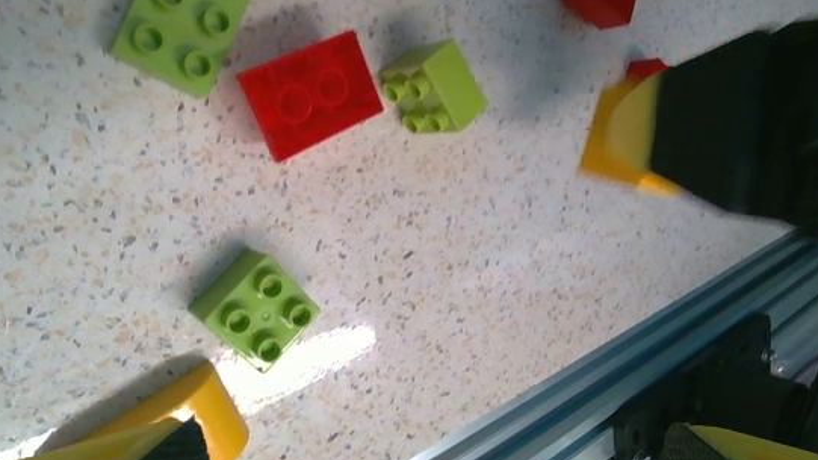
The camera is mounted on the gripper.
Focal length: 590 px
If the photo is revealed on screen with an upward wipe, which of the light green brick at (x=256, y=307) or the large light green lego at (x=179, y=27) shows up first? The light green brick
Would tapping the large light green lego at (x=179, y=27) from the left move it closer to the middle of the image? Yes
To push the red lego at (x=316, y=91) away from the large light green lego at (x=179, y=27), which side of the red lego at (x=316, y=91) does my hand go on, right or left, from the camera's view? Left
